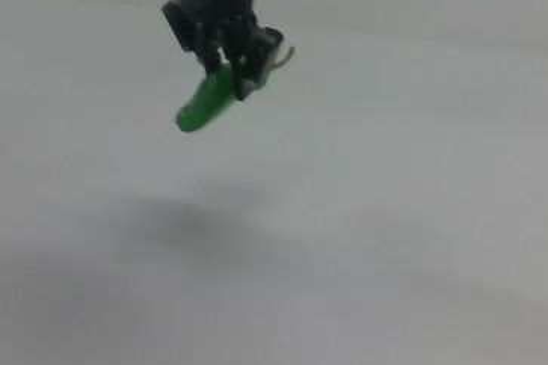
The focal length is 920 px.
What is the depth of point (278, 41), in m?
0.882
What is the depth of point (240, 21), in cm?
87.5
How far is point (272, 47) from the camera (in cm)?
87.7
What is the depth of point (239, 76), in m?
0.928
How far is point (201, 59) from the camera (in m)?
0.952
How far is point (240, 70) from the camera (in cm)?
92.1
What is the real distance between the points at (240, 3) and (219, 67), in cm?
13.3
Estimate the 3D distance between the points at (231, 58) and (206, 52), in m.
0.041
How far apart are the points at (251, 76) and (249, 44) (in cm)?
3.3
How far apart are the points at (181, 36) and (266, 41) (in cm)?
11.1
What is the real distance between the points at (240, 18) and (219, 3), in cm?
3.4
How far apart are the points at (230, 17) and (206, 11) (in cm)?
2.4
